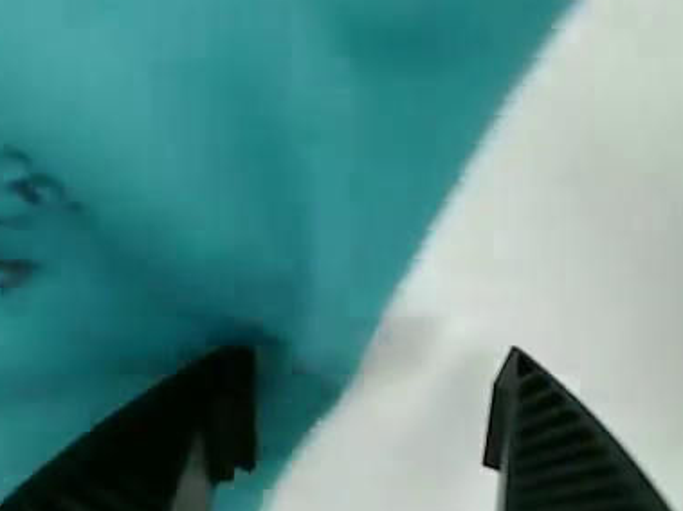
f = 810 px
Query: Need depth of the surface at (x=633, y=94) from the camera. Report lengths in centimetres.
Result: 12.2
Query: Estimate the real-world distance between the surface at (x=476, y=339) and the surface at (x=667, y=189). Report lengths in centimetres.
Result: 3.8
Query: Please report the distance between the lens and the surface at (x=667, y=189). Report lengths in centimetres.
Result: 13.1
Query: For this image, determine the depth of the surface at (x=656, y=335). Report lengths in centimetres.
Result: 14.6
